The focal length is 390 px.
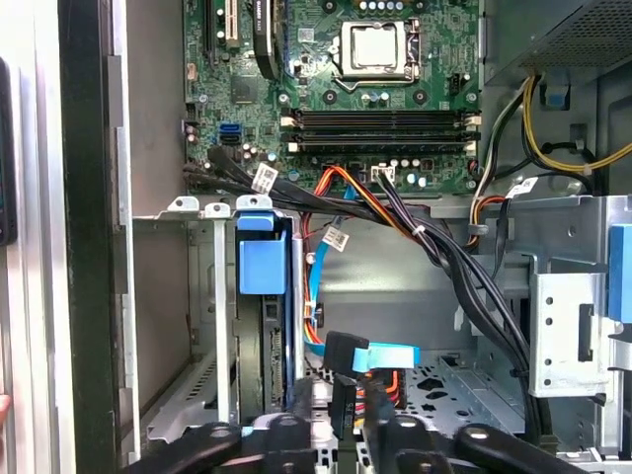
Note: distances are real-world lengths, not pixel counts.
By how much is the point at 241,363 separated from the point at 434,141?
0.757 ft

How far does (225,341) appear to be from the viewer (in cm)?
19.5

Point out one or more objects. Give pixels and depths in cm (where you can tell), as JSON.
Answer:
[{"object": "light-blue data cable", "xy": [380, 356]}, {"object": "disk", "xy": [268, 340], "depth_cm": 19.7}]

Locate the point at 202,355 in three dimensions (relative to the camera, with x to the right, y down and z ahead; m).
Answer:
(-0.100, 0.101, 0.344)

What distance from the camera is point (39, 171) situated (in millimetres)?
342

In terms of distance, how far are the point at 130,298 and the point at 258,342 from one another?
0.210 feet

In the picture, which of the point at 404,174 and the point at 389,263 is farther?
the point at 389,263

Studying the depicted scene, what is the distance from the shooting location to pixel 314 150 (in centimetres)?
31.6

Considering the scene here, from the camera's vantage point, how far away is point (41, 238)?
1.133ft

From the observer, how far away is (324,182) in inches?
11.35

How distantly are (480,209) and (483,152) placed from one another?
0.055m

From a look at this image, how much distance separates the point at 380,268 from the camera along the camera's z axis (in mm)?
350

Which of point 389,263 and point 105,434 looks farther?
point 389,263

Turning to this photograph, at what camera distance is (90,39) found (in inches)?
6.59

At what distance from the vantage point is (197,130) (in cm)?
32.3

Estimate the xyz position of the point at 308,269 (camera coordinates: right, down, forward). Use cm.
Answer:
(-0.5, 2.0, 28.0)

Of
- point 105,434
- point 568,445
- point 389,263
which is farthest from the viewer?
point 389,263

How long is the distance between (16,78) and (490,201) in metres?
0.415
